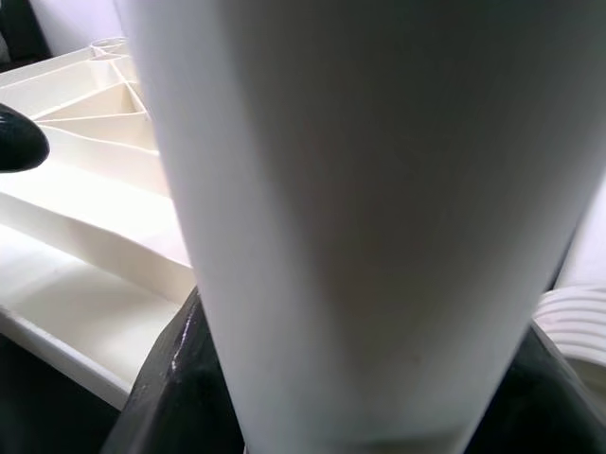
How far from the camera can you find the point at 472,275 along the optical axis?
5.1 centimetres

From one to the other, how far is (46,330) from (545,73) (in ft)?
0.64

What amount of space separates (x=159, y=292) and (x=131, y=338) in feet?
0.09

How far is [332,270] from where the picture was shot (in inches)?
1.97

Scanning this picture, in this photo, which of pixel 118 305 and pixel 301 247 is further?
pixel 118 305

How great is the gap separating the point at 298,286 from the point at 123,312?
0.494 feet

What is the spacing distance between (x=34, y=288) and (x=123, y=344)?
0.07 meters

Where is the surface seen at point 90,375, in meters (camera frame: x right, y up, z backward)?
(-0.080, -0.058, -0.144)

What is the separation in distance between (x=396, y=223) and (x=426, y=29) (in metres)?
0.02

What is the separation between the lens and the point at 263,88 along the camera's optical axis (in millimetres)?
44

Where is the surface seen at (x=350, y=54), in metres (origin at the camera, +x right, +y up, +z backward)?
(0.005, 0.017, -0.040)

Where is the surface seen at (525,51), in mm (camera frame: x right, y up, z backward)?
(24, 18, -41)

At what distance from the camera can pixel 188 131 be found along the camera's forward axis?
51 millimetres

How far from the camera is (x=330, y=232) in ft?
0.16

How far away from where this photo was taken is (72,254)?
0.684 feet

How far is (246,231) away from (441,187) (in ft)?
0.08

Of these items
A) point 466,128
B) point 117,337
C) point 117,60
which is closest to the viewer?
point 466,128

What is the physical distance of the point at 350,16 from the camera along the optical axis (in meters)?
0.04

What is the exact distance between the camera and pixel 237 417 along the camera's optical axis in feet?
0.21

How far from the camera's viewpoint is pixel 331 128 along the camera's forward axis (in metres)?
0.04

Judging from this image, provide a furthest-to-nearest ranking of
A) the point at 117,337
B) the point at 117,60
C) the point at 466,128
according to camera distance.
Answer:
the point at 117,60, the point at 117,337, the point at 466,128
